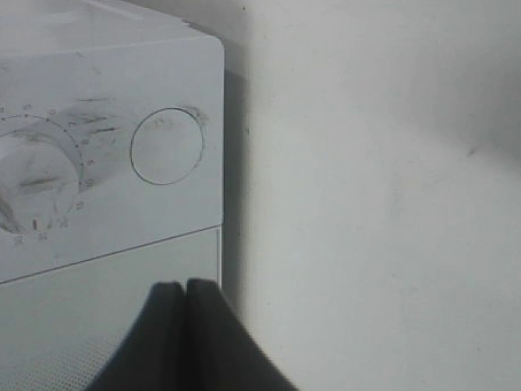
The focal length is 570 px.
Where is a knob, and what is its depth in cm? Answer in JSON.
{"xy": [26, 179], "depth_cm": 21.3}
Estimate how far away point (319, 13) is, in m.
0.215
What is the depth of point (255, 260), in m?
0.295
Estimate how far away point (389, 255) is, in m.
0.204
